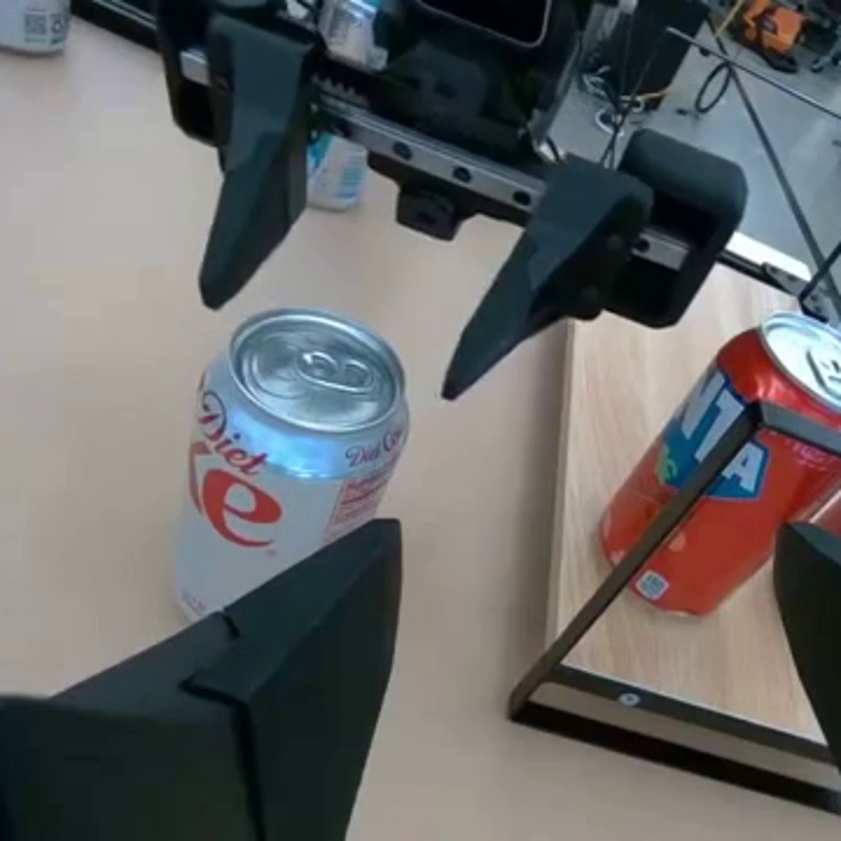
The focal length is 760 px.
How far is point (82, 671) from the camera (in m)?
0.266
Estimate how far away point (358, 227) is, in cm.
54.8
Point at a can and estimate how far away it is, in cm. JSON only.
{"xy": [302, 400], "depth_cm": 21.9}
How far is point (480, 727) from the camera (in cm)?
31.3
